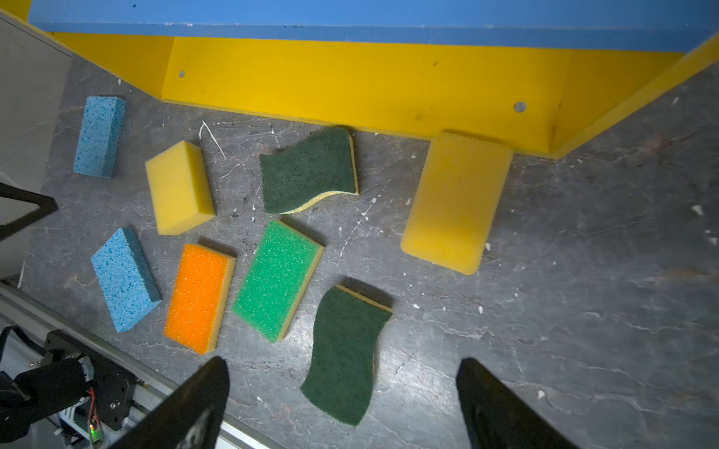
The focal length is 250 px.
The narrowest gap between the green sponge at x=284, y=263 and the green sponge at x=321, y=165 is 1 cm.
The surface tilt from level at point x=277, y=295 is 2°.
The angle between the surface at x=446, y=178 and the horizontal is 1°.
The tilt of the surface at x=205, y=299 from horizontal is 4°.
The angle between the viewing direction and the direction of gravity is 14°.
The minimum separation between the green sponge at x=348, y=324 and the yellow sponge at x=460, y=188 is 5 cm.
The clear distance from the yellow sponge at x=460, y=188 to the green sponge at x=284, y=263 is 9 cm.
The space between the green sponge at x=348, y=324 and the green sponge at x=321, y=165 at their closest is 8 cm.
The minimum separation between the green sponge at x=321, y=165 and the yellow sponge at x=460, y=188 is 6 cm.
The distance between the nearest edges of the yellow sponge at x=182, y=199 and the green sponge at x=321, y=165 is 8 cm.
